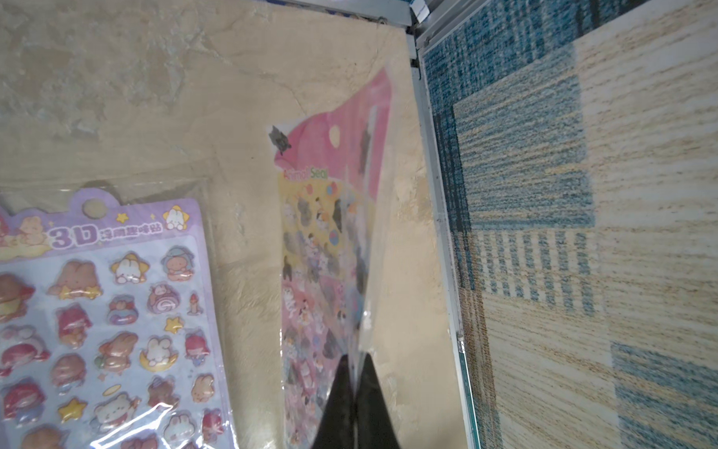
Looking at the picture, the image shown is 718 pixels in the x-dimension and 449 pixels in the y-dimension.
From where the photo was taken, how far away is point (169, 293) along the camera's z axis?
0.148 m

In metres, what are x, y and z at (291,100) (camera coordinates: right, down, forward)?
(-0.049, -0.084, 0.192)

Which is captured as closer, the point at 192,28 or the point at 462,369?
the point at 192,28

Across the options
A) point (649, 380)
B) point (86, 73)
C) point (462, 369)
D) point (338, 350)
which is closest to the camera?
point (338, 350)

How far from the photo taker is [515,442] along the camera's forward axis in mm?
301

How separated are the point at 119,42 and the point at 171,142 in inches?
2.17

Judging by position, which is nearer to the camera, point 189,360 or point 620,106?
point 189,360

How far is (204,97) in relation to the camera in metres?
0.164

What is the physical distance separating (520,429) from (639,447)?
107 mm

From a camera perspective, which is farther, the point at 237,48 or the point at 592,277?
the point at 592,277

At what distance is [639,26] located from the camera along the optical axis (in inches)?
6.52

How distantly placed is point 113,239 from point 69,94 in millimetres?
73

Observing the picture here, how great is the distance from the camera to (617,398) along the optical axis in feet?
0.689

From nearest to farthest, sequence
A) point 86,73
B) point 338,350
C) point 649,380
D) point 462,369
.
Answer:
point 338,350 → point 86,73 → point 649,380 → point 462,369

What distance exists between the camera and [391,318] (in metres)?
0.229

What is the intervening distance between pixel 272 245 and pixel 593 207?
0.237m

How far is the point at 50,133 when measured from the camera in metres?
0.130

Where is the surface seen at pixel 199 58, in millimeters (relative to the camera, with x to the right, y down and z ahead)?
(-101, -97, 164)

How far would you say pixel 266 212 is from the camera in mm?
181

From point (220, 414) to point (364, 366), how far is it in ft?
0.434

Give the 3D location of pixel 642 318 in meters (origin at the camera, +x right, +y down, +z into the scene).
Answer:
(0.198, 0.061, 0.189)

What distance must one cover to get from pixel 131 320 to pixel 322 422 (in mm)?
135

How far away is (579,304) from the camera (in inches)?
8.69
